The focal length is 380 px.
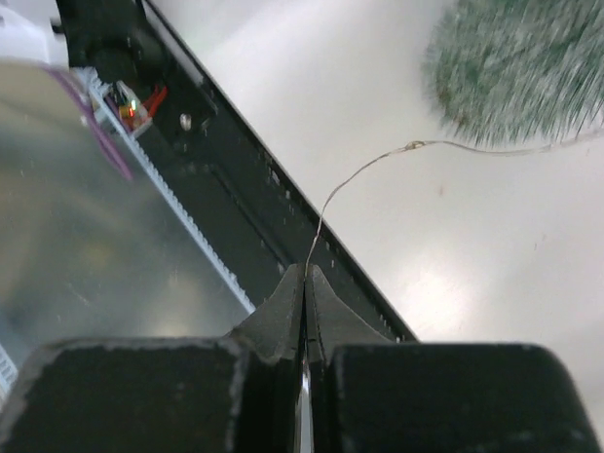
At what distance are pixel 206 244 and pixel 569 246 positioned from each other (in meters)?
0.411

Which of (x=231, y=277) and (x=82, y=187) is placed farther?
(x=82, y=187)

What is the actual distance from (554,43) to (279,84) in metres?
0.303

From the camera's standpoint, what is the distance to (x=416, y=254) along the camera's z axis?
0.429 m

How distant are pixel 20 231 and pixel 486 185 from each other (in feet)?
1.998

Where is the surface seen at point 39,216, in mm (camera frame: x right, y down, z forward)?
(-362, -13, 524)

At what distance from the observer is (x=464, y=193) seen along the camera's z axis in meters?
0.415

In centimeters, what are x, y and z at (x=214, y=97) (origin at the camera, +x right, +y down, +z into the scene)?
(-10.6, -15.7, 46.5)

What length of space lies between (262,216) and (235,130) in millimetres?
110

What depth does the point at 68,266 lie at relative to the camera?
1.706ft

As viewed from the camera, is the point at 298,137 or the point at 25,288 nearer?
the point at 298,137

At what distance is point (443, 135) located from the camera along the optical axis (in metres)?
0.416

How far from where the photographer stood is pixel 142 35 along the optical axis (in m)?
0.379

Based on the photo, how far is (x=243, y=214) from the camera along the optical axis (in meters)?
0.462

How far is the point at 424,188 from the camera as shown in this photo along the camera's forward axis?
42.4 centimetres

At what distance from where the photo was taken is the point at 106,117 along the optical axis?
1.624 feet

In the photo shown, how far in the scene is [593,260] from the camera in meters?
0.393

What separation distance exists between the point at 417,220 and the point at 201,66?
0.320 m

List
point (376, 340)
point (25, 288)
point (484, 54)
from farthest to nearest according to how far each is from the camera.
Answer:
point (25, 288) → point (484, 54) → point (376, 340)

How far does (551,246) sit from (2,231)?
27.80 inches

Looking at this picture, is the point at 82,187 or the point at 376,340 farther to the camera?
the point at 82,187

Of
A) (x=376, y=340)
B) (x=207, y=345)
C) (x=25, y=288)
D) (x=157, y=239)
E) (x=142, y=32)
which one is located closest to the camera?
(x=207, y=345)

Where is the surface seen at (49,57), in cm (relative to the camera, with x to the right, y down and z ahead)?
(-23.1, -15.4, 34.9)
